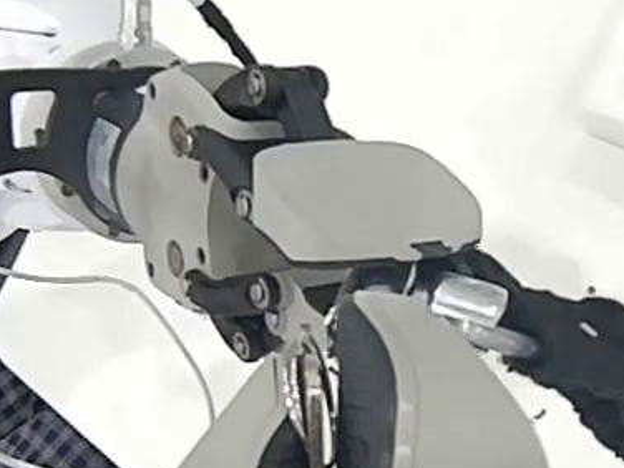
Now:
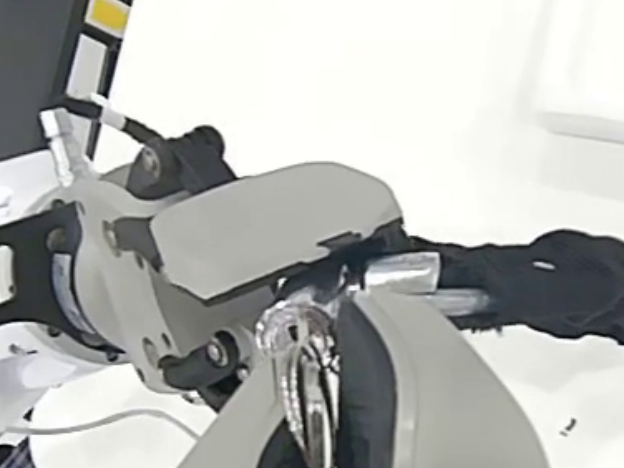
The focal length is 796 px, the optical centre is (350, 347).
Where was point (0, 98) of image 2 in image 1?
out of view
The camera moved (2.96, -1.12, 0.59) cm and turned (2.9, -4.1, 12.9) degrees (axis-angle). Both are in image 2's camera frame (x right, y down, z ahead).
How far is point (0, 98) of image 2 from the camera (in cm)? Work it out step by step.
Same point in image 1: out of view, so can't triangulate
Estimated depth ≈ 115.1 cm
